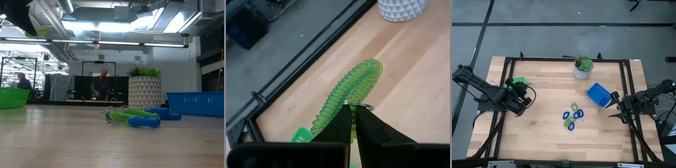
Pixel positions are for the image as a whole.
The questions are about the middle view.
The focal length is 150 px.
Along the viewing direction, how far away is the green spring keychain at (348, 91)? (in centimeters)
About 11.4 cm.
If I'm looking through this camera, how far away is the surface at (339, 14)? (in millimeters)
It's roughly 2043 mm from the lens.
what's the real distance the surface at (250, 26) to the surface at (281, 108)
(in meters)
Around 2.422 m, point to point.
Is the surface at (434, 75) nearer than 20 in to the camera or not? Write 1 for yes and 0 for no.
1
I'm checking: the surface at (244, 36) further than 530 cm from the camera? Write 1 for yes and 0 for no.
0
